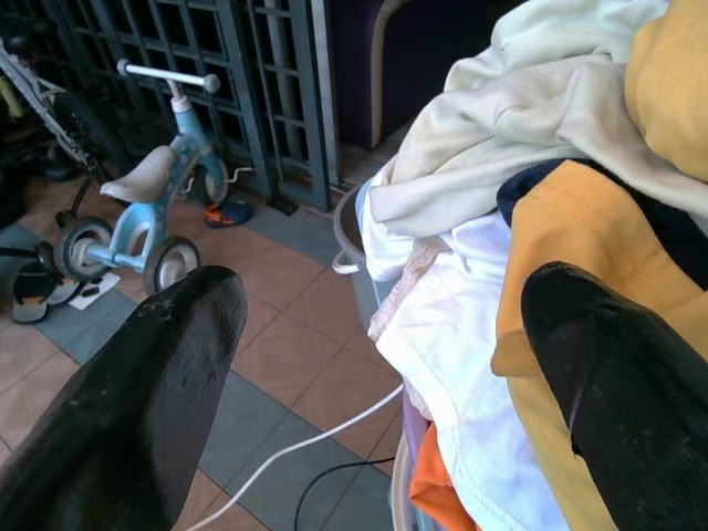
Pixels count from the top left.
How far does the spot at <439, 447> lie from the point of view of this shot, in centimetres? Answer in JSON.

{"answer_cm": 23.1}

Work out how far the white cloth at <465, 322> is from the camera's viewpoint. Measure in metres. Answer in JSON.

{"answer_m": 0.224}

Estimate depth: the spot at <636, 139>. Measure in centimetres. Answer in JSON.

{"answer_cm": 16.2}

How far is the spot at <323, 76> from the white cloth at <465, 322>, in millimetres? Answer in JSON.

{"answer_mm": 1036}

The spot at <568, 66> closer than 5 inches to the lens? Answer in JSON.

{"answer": false}

